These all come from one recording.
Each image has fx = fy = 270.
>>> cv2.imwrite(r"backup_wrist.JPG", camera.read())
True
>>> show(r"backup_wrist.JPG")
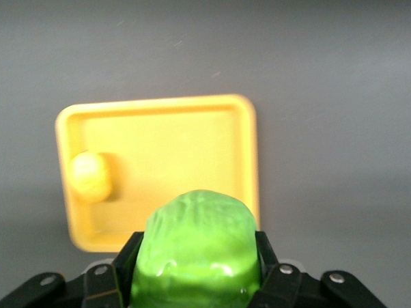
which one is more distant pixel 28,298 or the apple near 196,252 The apple near 196,252 is the farther one.
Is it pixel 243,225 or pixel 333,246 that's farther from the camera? Probably pixel 333,246.
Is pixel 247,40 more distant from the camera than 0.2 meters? yep
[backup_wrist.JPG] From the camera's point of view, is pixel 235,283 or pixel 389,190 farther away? Farther: pixel 389,190
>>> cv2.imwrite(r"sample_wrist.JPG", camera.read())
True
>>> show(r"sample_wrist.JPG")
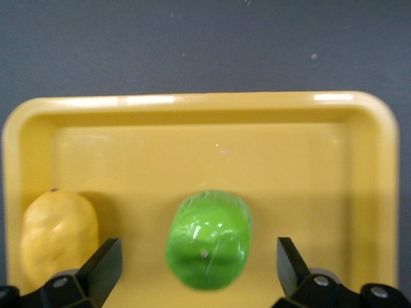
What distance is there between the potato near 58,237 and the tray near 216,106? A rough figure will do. About 0.16 meters apart.
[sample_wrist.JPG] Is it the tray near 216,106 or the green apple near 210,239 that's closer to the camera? Should be the green apple.
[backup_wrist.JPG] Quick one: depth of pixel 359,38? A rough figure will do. Roughly 0.40 meters from the viewpoint.
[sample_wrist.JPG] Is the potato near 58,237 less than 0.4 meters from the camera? yep
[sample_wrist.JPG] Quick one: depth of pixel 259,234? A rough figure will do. Approximately 0.25 meters.
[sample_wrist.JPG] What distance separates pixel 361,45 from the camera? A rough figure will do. Estimated at 0.24 meters.
